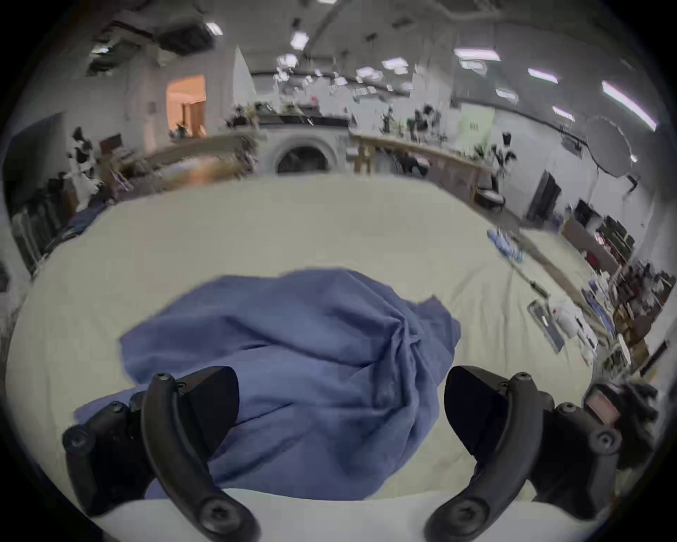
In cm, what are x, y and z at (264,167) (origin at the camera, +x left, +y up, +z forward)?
(45.9, 64.4, 107.9)

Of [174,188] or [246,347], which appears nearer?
[246,347]

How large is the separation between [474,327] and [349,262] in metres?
0.254

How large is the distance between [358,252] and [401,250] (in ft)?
0.341

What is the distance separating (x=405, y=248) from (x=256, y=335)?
357mm

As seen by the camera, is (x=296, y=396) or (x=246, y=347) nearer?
(x=296, y=396)

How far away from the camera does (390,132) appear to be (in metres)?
5.225

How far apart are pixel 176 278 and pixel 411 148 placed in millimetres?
1573

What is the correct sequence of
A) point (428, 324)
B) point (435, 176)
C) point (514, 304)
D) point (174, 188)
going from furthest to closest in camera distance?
point (435, 176), point (174, 188), point (514, 304), point (428, 324)

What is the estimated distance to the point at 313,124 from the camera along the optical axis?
98.1cm

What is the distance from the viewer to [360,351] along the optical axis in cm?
19.3

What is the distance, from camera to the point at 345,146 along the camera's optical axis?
114.0 centimetres

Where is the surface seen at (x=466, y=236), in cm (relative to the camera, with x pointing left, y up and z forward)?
(-40.4, 11.0, 54.8)

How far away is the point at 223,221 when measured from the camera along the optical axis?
439 mm

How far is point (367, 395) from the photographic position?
0.165 metres

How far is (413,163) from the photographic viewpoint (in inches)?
137.54

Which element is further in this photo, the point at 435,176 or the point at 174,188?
the point at 435,176

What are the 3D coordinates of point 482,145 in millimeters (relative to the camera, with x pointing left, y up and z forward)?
(-3160, 2774, 3100)

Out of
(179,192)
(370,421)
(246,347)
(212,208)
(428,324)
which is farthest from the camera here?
(179,192)

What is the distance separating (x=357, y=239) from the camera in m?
0.433

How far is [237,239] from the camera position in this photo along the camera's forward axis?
15.13 inches

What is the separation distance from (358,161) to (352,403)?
1464mm

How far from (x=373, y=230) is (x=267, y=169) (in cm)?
97.8
